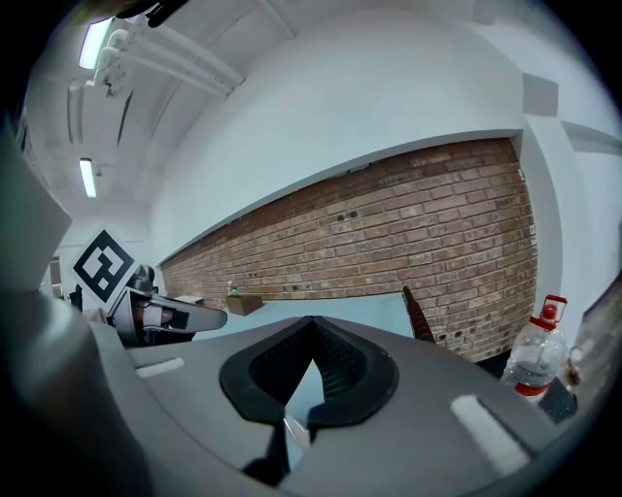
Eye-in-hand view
Q1. Which is farther away in this picture, the surface at <372, 201> or the surface at <357, 343>?
A1. The more distant is the surface at <372, 201>.

Q2. I need the depth offset of the surface at <296, 274> relative to the surface at <380, 236>, please. (in inches) Round it.
A2. Around 8 inches, I think.

Q3. am i right that the surface at <417, 268> is further from camera than the surface at <223, 269>
A3. nope

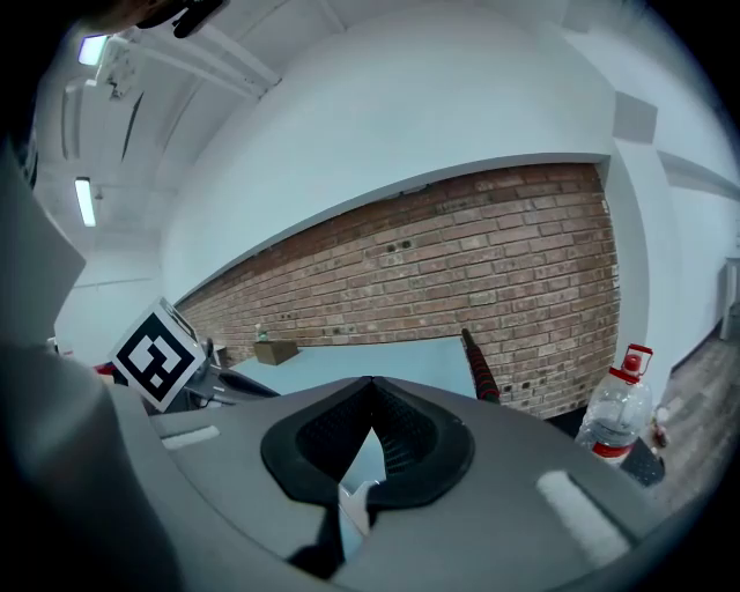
Q4. Which is farther away in this picture, the surface at <458, 404> or the surface at <288, 157>?
A4. The more distant is the surface at <288, 157>.

Q5. I need the depth offset of the surface at <456, 228> relative to the surface at <328, 398>, please. (in inches) Round it.
A5. Around 23 inches, I think.

Q6. am i right that the surface at <413, 250> is further from camera than the surface at <302, 376>
A6. yep

